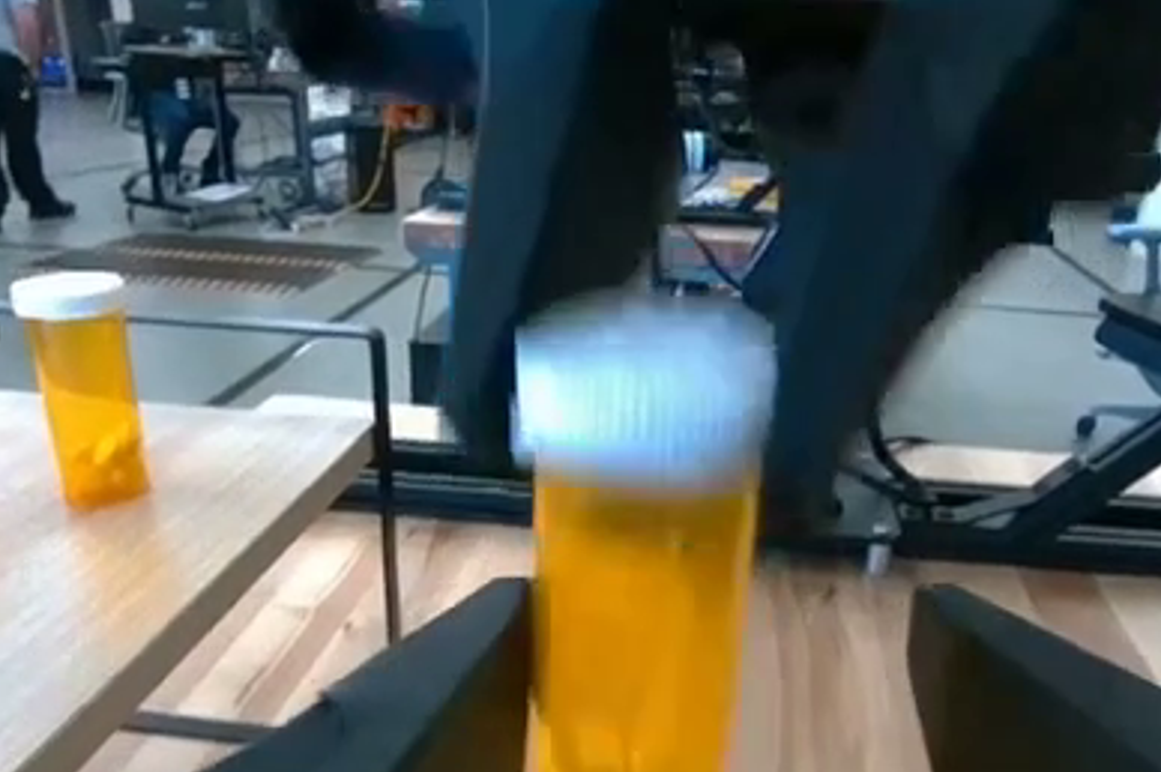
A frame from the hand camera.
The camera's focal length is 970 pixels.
### What is the distance between the camera and the yellow bottle seen at 70,312?
about 257 mm

### Actual length of the yellow bottle seen at 70,312, please.
about 65 mm

